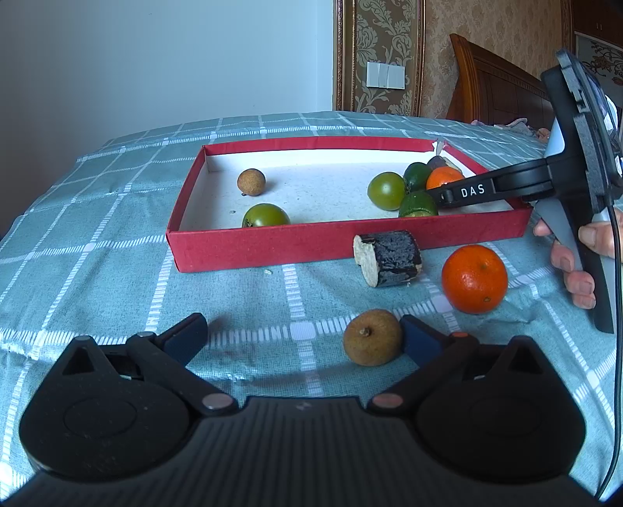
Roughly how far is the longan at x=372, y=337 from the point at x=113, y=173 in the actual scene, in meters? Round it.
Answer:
0.42 m
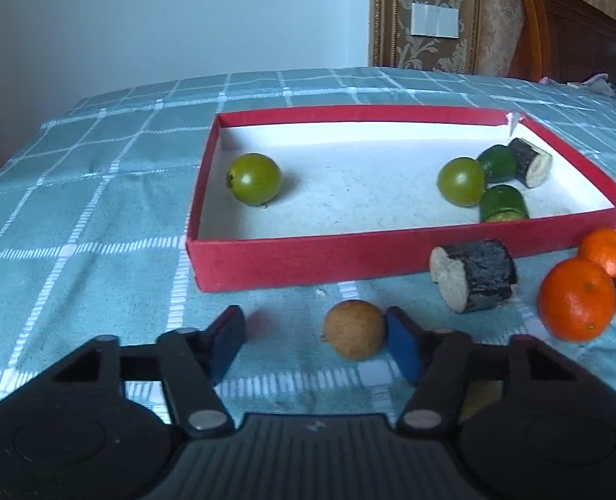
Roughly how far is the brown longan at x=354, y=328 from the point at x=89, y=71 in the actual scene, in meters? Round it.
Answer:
0.82 m
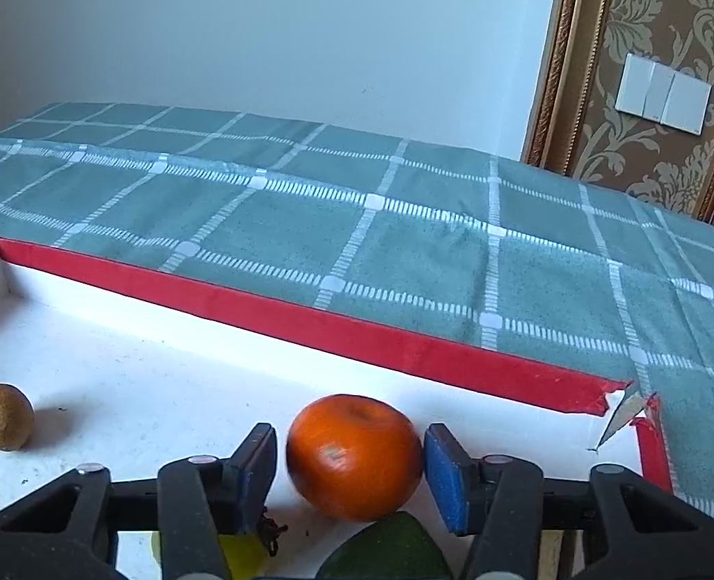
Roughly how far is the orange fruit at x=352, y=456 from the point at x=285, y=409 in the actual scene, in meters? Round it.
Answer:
0.06 m
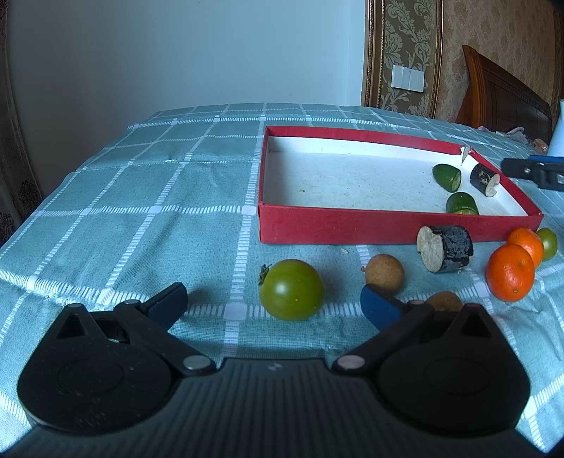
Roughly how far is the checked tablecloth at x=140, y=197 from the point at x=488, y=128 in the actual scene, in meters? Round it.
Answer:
1.44 m
